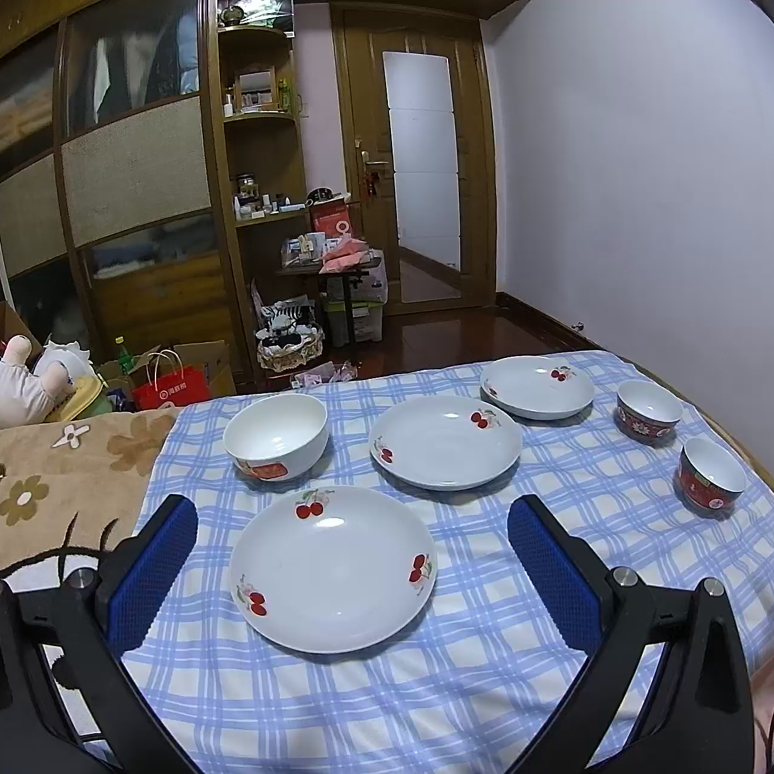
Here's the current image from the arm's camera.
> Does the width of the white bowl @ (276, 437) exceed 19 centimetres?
nope
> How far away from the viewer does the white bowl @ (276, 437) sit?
49.3 centimetres
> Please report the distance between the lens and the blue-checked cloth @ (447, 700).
19.7 centimetres
